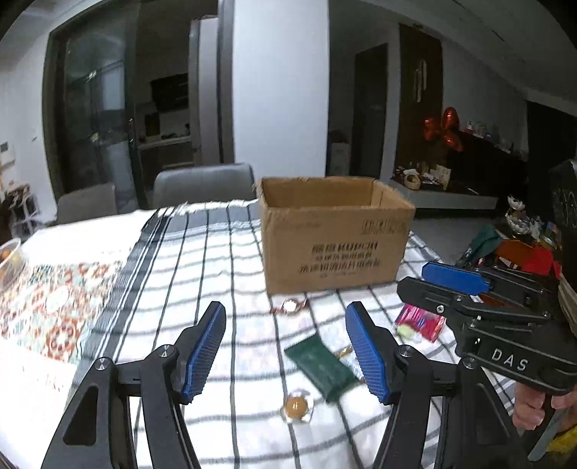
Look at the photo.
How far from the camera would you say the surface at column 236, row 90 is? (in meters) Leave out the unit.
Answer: 1.19
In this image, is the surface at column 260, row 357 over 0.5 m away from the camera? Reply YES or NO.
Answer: NO
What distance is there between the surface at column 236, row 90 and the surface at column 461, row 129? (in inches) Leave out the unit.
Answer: 108
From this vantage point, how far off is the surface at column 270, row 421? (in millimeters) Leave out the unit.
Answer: 189
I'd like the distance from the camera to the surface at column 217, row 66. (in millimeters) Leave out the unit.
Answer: 1131
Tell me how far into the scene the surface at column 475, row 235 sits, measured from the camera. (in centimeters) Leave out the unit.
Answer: 210
